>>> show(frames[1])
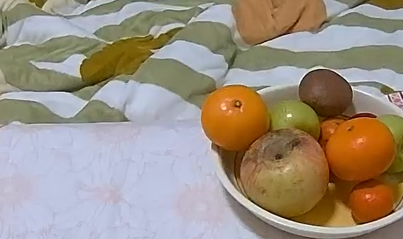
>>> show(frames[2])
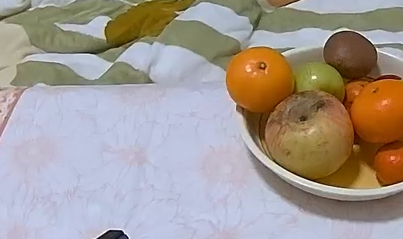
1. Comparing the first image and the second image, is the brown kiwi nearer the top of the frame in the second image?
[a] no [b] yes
b
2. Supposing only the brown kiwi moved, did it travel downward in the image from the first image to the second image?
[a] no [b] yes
a
